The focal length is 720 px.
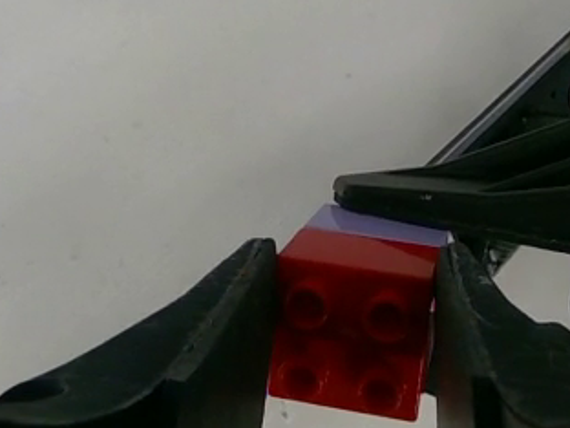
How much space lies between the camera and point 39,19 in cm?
32.8

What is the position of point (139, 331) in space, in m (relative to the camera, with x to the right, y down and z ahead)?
(-0.019, 0.016, 0.100)

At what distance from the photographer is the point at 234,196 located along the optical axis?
1.343ft

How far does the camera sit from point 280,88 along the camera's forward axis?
41.2 centimetres

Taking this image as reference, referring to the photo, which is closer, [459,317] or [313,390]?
[459,317]

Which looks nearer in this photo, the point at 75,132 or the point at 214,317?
the point at 214,317

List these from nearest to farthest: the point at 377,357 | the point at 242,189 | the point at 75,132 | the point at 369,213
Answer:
1. the point at 377,357
2. the point at 369,213
3. the point at 75,132
4. the point at 242,189

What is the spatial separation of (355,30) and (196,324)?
0.361m

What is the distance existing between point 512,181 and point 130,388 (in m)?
0.116

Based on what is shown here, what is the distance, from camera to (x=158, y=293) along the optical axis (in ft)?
1.294

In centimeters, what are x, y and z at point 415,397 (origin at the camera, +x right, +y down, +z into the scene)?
(2.6, 3.6, 14.0)

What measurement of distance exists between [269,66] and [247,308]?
11.88 inches

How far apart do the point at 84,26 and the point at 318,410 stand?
0.935 feet

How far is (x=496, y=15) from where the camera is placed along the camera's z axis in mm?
510

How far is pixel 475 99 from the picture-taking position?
517 mm

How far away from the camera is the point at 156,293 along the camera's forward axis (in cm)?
39.4

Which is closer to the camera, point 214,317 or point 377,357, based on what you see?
point 214,317

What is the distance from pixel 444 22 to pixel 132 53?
8.97 inches

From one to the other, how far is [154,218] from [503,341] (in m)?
0.308

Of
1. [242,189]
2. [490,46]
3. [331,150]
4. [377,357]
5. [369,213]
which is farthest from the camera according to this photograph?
[490,46]

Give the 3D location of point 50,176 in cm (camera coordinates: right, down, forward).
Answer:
(-10.8, -1.8, 34.7)

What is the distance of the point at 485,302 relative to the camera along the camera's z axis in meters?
0.105

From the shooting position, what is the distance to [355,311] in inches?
5.49
